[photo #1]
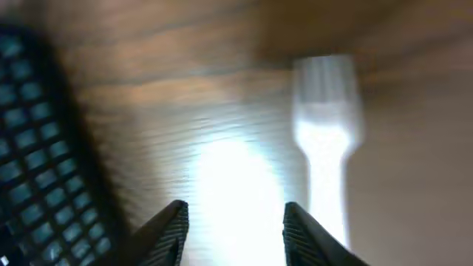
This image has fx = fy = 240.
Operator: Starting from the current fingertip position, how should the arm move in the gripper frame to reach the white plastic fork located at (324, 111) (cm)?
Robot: 5.1cm right, then 2.6cm up, then 5.7cm forward.
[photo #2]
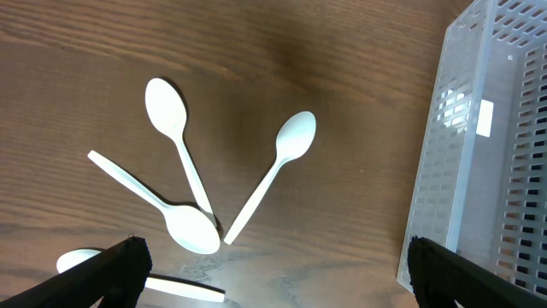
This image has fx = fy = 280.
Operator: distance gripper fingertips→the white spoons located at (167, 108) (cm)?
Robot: 24.6cm.
